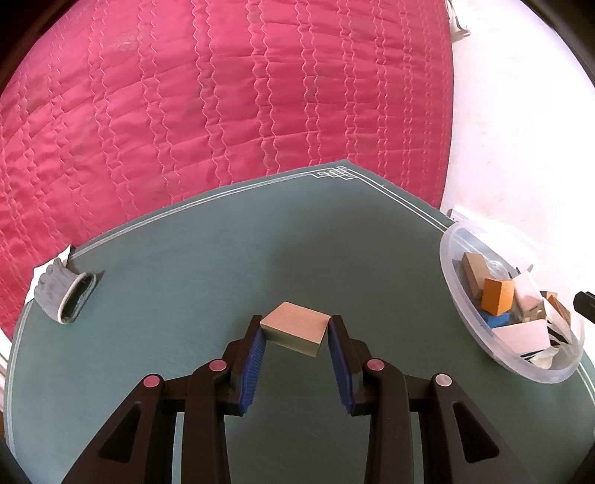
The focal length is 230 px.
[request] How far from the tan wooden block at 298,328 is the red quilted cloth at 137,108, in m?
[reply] approx. 0.419 meters
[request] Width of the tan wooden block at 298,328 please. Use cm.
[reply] approx. 2.9 centimeters
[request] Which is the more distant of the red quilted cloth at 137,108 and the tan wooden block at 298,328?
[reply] the red quilted cloth
